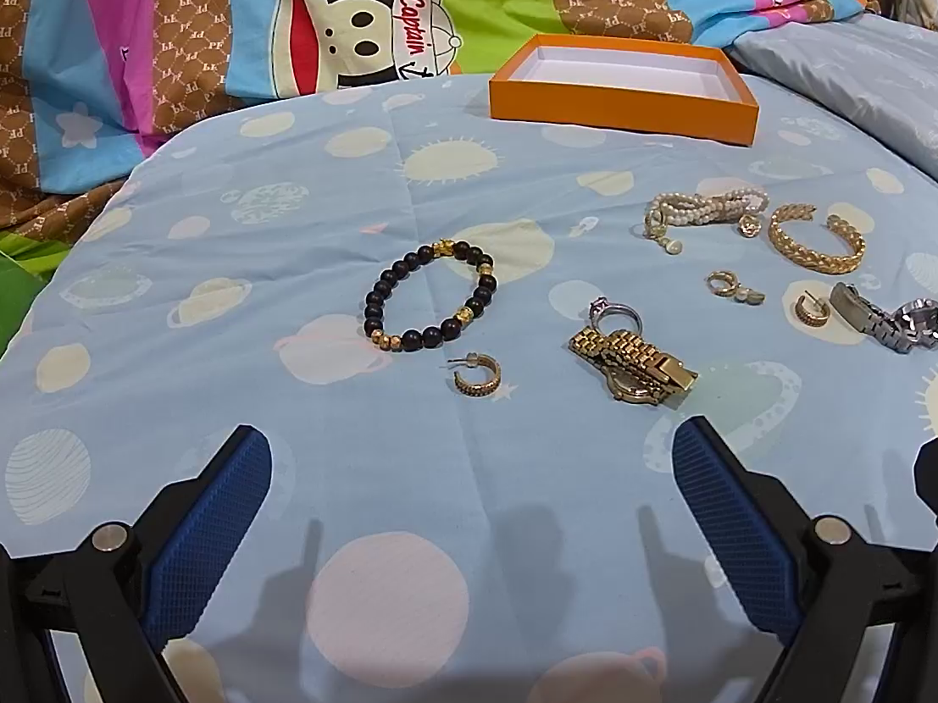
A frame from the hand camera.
Which way must the empty orange box @ (625, 99) move to be centred horizontally in the photo, right or left? -> left
Hey, can you tell me if the gold watch is wider than 2.1 in? -> no
The empty orange box @ (625, 99) is staying where it is; to get the gold watch there, must it go farther from the camera or closer to it? -> farther
As seen in the frame, should the empty orange box @ (625, 99) be carried up or down to reach the gold watch? -> down
